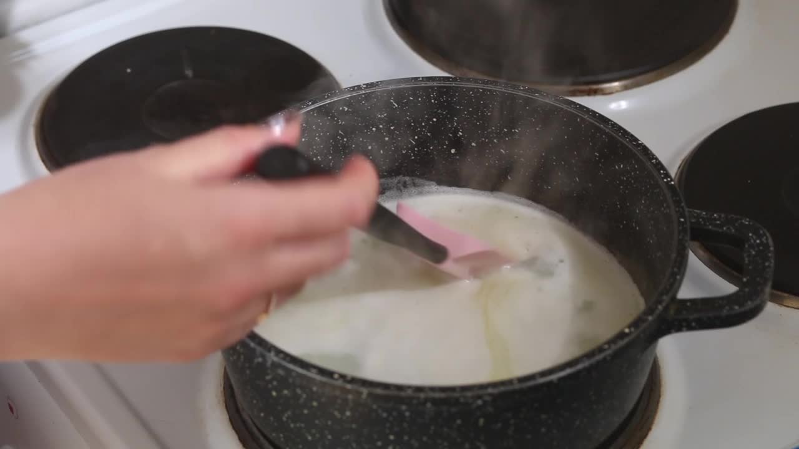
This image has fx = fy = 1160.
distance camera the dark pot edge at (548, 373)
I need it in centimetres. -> 50.6 centimetres
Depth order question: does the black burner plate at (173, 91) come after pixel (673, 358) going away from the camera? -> yes
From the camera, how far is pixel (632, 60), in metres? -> 0.764 metres
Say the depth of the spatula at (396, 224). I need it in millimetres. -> 585 millimetres
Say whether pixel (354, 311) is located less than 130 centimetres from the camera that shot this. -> yes
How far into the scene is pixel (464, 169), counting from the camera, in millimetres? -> 750 millimetres
